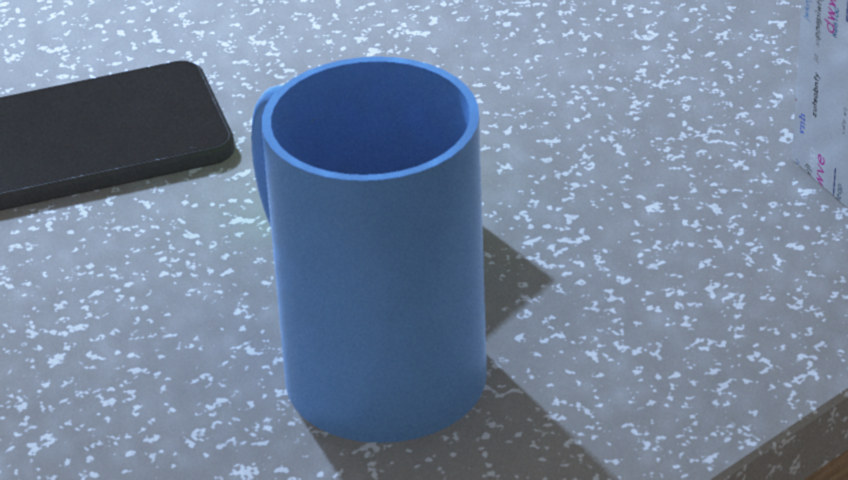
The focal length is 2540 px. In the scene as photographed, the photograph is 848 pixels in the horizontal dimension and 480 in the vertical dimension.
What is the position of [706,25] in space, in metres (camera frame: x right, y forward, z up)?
(0.120, 1.080, 0.091)

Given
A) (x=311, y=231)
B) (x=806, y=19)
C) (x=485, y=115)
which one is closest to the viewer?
(x=311, y=231)

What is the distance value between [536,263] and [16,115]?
0.751ft

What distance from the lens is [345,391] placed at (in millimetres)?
866

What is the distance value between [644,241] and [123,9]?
278 millimetres

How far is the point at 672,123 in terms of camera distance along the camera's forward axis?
1023 millimetres

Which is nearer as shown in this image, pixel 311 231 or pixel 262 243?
pixel 311 231

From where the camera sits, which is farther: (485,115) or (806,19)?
(485,115)

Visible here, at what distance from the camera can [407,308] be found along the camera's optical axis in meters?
0.843

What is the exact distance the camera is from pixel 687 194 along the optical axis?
98.5 cm

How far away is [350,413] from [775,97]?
0.861 ft

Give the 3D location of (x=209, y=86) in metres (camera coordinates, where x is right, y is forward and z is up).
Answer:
(-0.088, 1.044, 0.063)

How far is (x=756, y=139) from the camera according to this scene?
3.321 feet

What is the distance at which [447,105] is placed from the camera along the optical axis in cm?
86.1

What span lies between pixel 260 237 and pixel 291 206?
0.475 ft

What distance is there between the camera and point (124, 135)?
1017 mm

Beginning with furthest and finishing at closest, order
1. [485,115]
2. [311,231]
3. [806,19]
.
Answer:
[485,115] > [806,19] > [311,231]

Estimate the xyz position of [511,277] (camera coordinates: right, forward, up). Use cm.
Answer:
(3.3, 94.8, -1.4)

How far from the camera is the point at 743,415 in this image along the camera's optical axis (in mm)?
882

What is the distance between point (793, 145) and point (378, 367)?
0.226 m

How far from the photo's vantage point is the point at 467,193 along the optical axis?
0.835 m

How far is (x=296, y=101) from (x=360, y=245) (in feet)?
0.207
